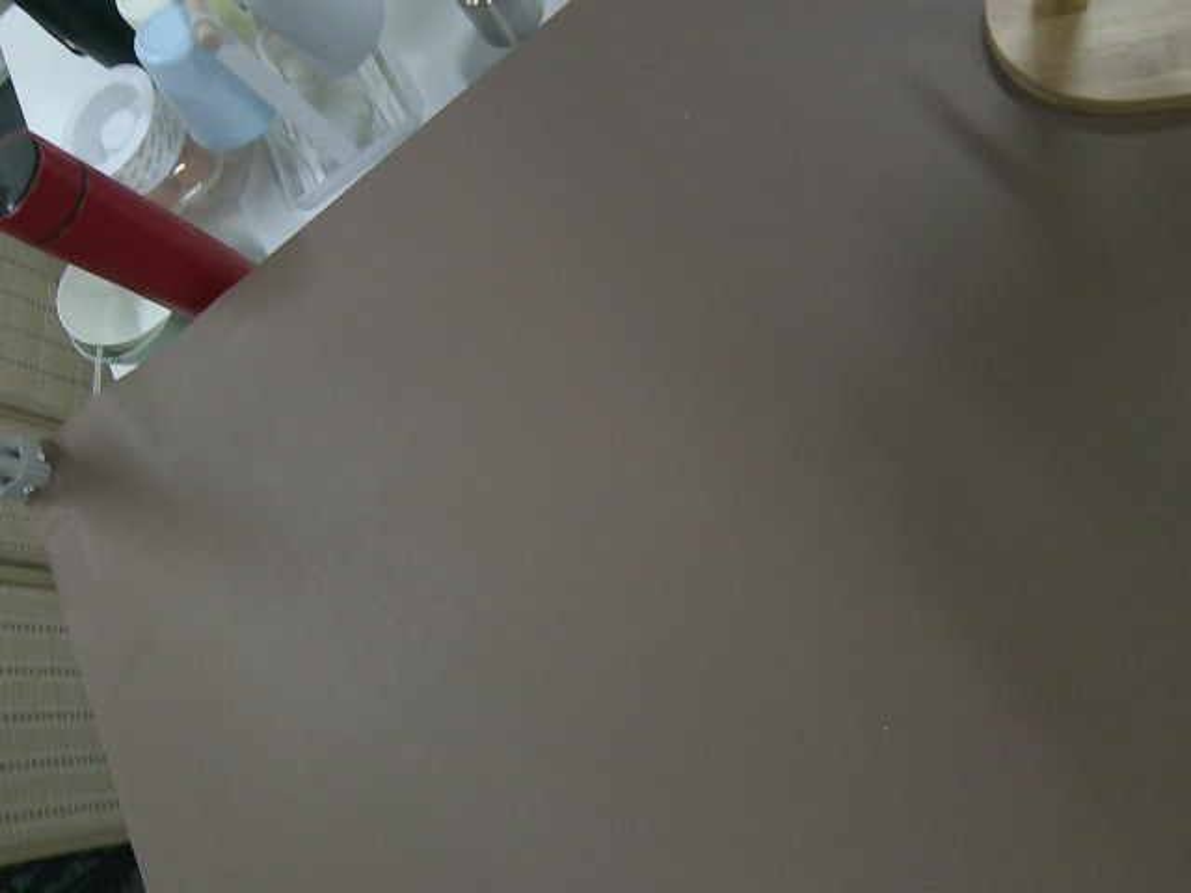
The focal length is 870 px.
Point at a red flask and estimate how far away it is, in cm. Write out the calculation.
Position in the image: (112, 222)
Edge pixels: (77, 267), (127, 189)
Apparent span = sqrt((127 - 77)^2 + (267 - 189)^2) = 93 px
Physical span ≈ 6.0 cm
Depth = focal length * physical span / apparent span = 870 * 6.0 / 93 = 56.1 cm
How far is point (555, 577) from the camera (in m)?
0.45
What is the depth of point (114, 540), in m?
0.57
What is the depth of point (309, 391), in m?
0.54
